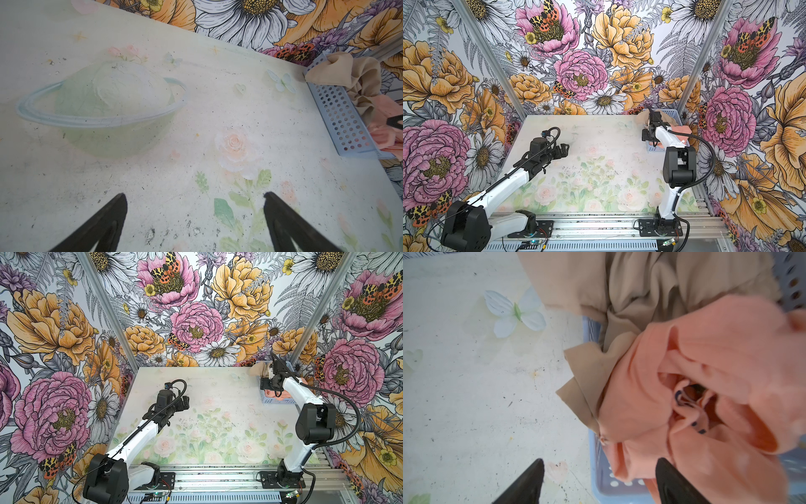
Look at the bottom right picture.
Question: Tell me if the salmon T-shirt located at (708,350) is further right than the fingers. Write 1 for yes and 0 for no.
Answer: 1

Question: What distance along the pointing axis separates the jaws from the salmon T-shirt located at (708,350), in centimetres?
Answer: About 5.9 centimetres

